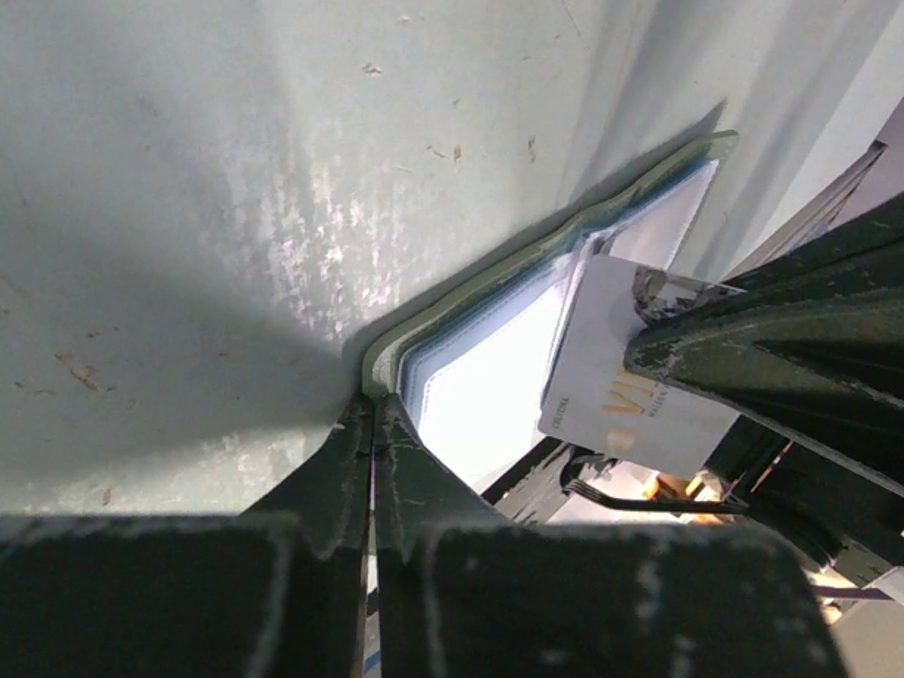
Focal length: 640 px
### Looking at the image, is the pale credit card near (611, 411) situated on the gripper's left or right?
right

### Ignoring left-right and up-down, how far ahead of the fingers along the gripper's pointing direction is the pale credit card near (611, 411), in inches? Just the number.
1.0

